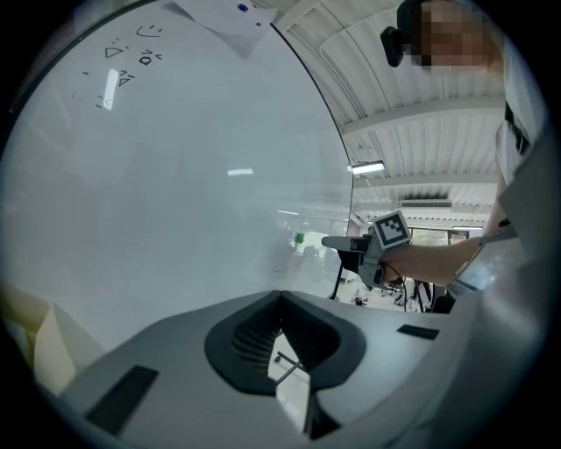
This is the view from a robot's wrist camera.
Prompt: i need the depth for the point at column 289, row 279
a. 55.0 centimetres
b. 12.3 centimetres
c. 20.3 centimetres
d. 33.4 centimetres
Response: d

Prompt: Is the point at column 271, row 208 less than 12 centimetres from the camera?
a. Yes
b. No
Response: b

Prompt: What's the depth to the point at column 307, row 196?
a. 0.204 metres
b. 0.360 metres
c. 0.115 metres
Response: b

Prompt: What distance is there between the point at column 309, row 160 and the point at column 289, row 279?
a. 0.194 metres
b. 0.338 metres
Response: b

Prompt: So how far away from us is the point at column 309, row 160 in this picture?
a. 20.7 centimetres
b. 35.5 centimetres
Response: b

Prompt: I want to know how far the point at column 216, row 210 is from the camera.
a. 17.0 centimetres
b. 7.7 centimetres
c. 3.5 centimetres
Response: a

